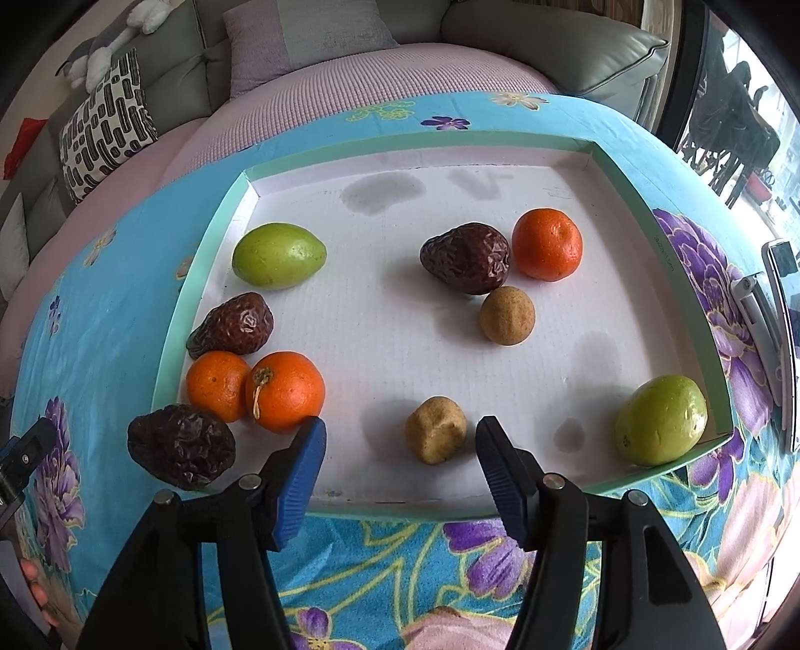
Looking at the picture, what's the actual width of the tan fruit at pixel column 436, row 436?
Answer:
About 1.0 in.
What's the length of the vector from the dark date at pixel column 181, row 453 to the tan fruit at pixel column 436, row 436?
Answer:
About 3.9 in.
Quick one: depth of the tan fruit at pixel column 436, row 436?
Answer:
About 4.3 in.
